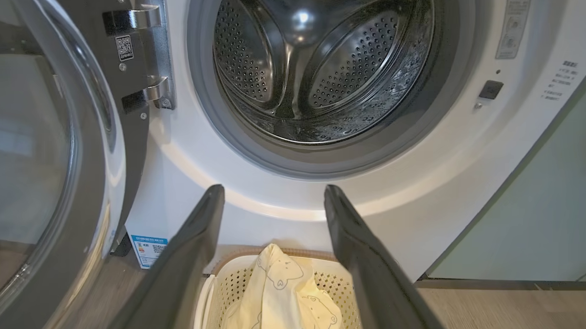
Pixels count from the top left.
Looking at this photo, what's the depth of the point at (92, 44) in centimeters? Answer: That's 18.9 cm.
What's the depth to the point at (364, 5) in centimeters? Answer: Close to 54.8 cm.
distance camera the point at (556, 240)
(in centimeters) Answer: Maybe 51.2 cm.
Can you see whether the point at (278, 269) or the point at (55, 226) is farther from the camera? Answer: The point at (278, 269), by depth.
